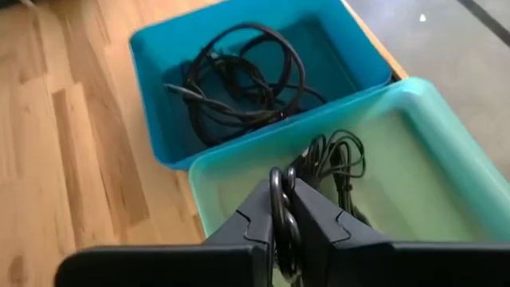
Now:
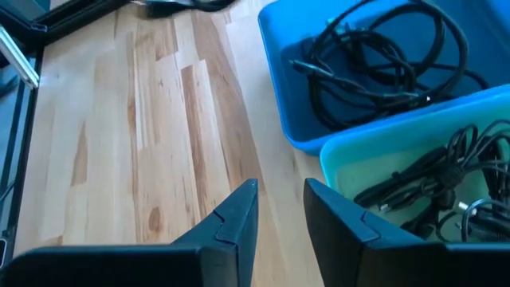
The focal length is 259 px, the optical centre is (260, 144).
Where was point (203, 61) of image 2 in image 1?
[79, 84]
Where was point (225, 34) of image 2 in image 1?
[103, 56]
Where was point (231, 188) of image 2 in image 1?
[113, 218]
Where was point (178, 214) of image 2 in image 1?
[49, 259]
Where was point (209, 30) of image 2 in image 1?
[86, 51]
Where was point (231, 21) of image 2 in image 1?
[110, 42]
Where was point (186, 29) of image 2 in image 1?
[57, 49]
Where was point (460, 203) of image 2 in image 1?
hidden
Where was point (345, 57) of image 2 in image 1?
[221, 79]
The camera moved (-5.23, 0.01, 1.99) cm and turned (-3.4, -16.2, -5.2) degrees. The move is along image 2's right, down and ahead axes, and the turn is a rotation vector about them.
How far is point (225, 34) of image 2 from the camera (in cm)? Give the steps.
In image 1: (103, 56)
Lens distortion: small
Corrected for the turn = (103, 56) rotated by (3.4, 16.2, 5.2) degrees = (196, 40)
Parallax in x = 196 - 225 = -29 px
Pixels from centre = 196 - 260 = -64 px
Depth = (focal length · move right - pixels from centre · move ahead) / parallax = (259 · (-5.23) - (-64) · 1.99) / (-29) = (-1354.57 - (-127.36)) / (-29) = -1227.21 / (-29) = 42.3 cm
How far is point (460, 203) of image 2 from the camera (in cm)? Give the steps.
In image 1: hidden, so can't triangulate
Depth ≈ 23.7 cm
